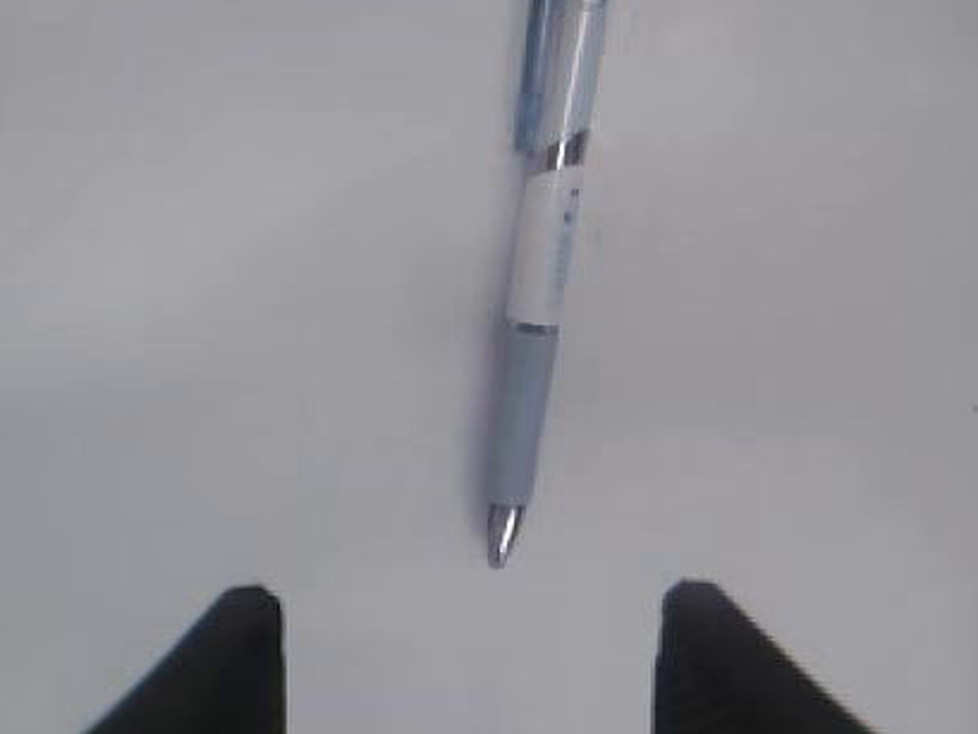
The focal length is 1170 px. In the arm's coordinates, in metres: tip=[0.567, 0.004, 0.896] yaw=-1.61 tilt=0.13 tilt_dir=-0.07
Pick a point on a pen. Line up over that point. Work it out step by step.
Pen: at (546, 209)
Going straight down, the gripper lands at: (461, 357)
Gap right in the picture ≈ 0.017 m
Gap up in the picture ≈ 0.033 m
Picture right, in the arm's axes = (cos(yaw), sin(yaw)) = (cos(-1.61), sin(-1.61)) = (-0.039, -0.999)
Picture up, in the arm's axes = (-sin(yaw), cos(yaw)) = (0.999, -0.039)
Move = gap right · picture right + gap up · picture up = 0.017 · (-0.039, -0.999) + 0.033 · (0.999, -0.039) = (0.032, -0.018) m
Goal = tip + move = (0.567, 0.004) + (0.032, -0.018) = (0.599, -0.014) m
Length of the move = √(0.032² + (-0.018)²) = 0.037 m
Lined up before moving (within 0.02 m)? 0.037 ≥ 0.02, so no
